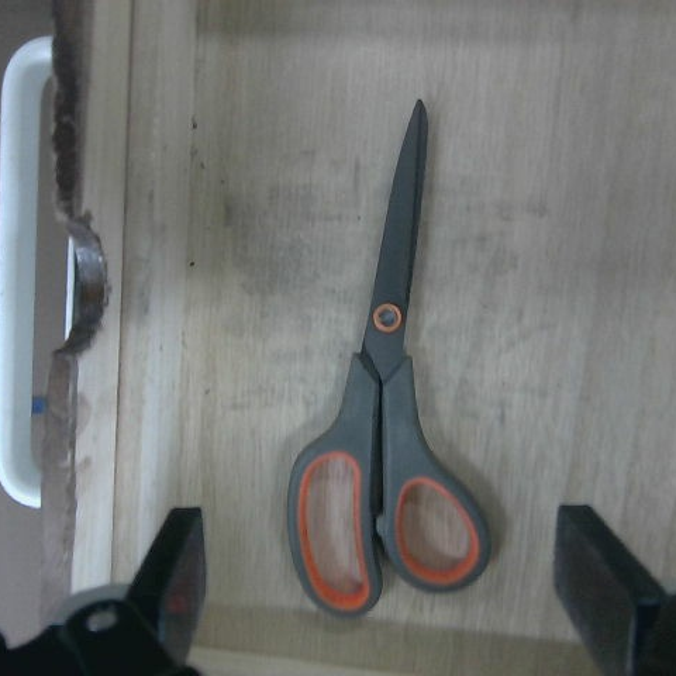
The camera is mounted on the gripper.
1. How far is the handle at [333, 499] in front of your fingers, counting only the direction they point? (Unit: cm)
About 8.9 cm
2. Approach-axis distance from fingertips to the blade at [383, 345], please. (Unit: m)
About 0.085 m
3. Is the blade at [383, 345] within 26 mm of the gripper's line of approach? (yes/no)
No
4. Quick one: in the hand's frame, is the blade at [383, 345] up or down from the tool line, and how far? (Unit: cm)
Up: 4.6 cm
